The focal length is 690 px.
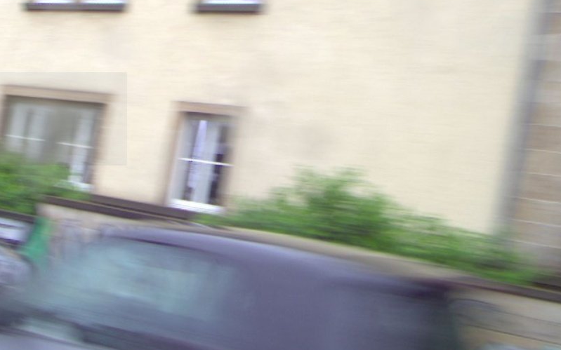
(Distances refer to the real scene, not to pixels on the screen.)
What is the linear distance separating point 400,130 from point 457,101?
950 mm

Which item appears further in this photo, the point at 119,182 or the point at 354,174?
the point at 119,182

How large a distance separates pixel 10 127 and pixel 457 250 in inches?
408

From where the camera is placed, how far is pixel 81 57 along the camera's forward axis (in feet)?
47.6

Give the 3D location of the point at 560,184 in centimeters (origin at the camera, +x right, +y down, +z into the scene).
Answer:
(404, 16, 1088)

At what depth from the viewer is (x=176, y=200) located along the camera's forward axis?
13421 mm

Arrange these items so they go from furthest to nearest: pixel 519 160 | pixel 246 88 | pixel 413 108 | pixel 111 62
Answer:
pixel 111 62, pixel 246 88, pixel 413 108, pixel 519 160

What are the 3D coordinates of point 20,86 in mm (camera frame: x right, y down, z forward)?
(-5837, -1926, 15047)

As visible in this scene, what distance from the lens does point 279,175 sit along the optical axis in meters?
12.5

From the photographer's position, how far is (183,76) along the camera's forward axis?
13498 mm

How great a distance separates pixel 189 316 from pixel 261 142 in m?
9.03

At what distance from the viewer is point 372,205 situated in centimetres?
966

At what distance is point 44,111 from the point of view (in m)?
15.1

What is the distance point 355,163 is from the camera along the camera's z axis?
12057mm

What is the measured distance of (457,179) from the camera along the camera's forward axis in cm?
1140

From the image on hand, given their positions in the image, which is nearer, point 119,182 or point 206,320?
point 206,320

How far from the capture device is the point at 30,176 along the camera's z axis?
1083 cm

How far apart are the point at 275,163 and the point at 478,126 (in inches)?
133

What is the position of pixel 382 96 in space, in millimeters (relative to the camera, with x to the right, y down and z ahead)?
(1643, -1240, 12025)

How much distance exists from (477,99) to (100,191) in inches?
284

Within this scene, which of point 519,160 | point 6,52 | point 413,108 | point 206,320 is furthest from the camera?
point 6,52

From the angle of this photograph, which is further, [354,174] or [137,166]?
[137,166]

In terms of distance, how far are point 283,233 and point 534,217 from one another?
4.08m
